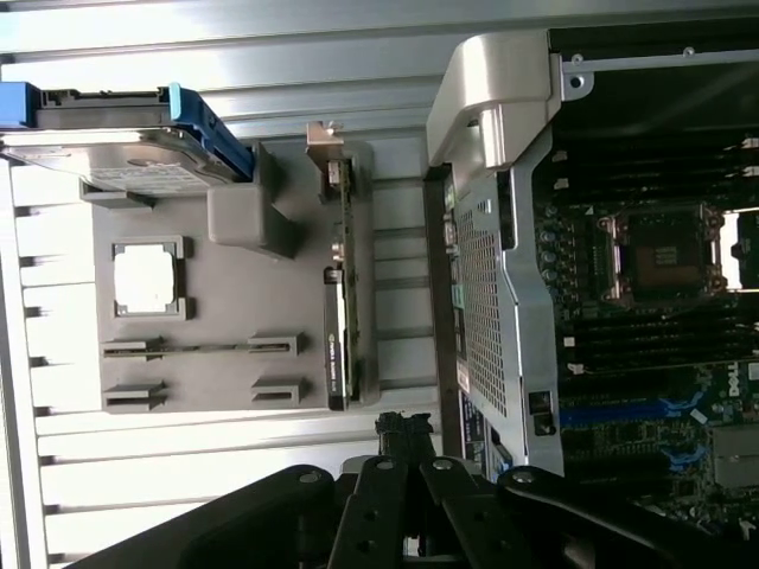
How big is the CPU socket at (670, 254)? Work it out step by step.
Physical size: about 8.4 cm
Edge pixels: (608, 258), (719, 252)
Size in pixels = sqrt((719 - 608)^2 + (258 - 252)^2) = 111 px
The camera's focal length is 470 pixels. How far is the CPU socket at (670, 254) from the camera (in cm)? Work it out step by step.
Distance = focal length * physical size / size in pixels = 470 * 8.4 / 111 = 35.6 cm
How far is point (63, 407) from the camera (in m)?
0.372
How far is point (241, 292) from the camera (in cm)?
36.3
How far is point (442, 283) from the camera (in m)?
0.355
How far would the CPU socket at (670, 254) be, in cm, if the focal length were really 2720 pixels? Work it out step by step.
Distance = focal length * physical size / size in pixels = 2720 * 8.4 / 111 = 205.8 cm
